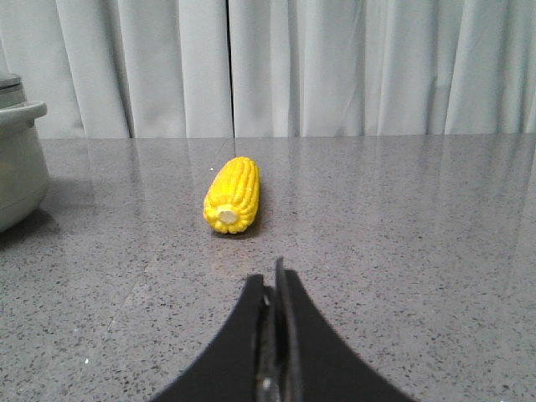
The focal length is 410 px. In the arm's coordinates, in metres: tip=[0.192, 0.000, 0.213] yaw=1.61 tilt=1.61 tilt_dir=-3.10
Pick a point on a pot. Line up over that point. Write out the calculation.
Pot: pixel (23, 165)
Where the gripper would land: below the picture
Gap right in the picture ≈ -0.233 m
Gap up in the picture ≈ 0.275 m
Picture right, in the arm's axes = (cos(yaw), sin(yaw)) = (cos(1.61), sin(1.61)) = (-0.039, 0.999)
Picture up, in the arm's axes = (-sin(yaw), cos(yaw)) = (-0.999, -0.039)
Move = gap right × picture right + gap up × picture up = -0.233 × (-0.039, 0.999) + 0.275 × (-0.999, -0.039) = (-0.266, -0.243) m
Goal = tip + move = (0.192, 0.000) + (-0.266, -0.243) = (-0.074, -0.243) m
Length of the move = √((-0.266)² + (-0.243)²) = 0.360 m
Lined up before moving (within 0.02 m)? 0.360 ≥ 0.02, so no
